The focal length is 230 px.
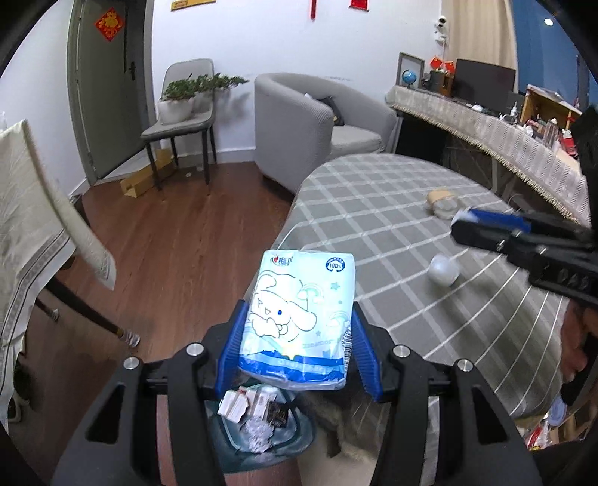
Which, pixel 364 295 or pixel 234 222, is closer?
pixel 364 295

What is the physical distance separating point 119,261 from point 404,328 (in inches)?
44.50

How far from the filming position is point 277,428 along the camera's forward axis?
1.452 feet

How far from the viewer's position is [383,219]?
0.807 ft

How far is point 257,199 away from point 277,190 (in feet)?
0.467

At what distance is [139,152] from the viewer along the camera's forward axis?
1.911m

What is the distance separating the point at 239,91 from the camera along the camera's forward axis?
1.249m

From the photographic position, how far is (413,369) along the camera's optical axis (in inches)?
2.43

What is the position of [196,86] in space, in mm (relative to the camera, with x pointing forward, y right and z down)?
(948, -557, -888)

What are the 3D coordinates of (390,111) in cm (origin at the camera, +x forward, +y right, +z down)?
(106.7, 53.5, -78.1)

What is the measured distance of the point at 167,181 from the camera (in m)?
1.372

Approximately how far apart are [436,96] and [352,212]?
52.02 inches

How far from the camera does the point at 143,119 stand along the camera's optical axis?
1851 mm

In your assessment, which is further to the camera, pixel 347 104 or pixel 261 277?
pixel 347 104

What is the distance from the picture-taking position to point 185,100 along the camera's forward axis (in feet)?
3.124

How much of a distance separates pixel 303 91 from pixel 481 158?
125.7 centimetres

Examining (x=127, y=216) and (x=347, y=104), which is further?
(x=347, y=104)

